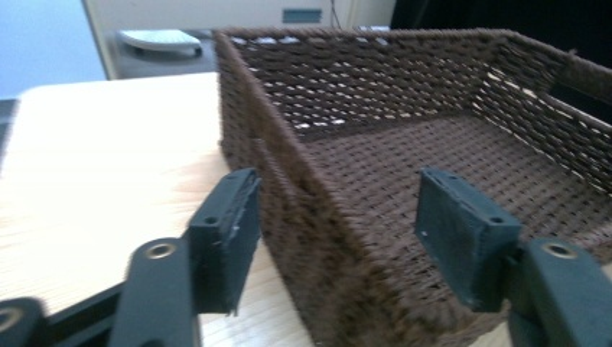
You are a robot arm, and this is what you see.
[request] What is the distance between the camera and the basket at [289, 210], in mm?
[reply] 195 millimetres
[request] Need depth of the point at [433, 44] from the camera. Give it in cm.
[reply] 37.3 centimetres
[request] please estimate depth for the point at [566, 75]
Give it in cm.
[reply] 36.8 centimetres
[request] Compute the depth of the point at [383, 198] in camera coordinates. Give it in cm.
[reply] 30.7 centimetres
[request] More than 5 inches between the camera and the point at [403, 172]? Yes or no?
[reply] yes
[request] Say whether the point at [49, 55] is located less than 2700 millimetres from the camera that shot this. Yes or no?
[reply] yes
